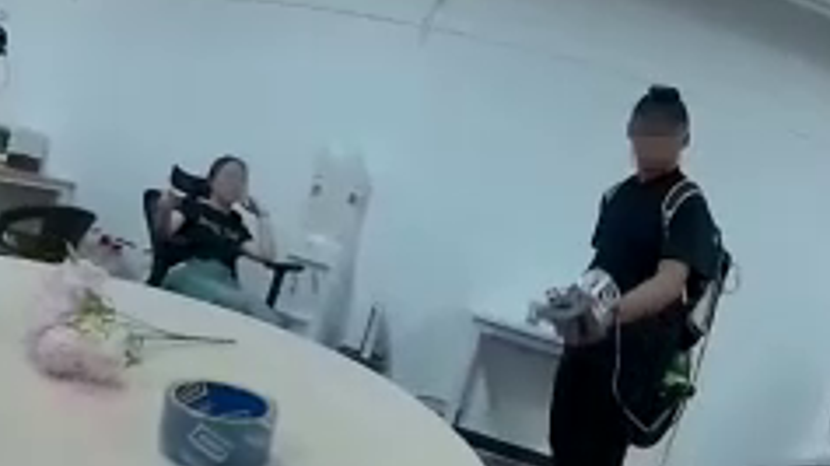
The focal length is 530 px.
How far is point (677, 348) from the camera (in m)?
1.658
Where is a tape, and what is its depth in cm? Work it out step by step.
Position in the image: (218, 429)
Edges: (163, 421), (271, 435)
Size in the image = sqrt((271 - 163)^2 + (435 - 421)^2) = 109 px
True size ≈ 8.4 cm
Depth = focal length * true size / size in the image = 530 * 8.4 / 109 = 40.8 cm
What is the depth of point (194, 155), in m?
3.087
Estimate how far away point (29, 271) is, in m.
0.750
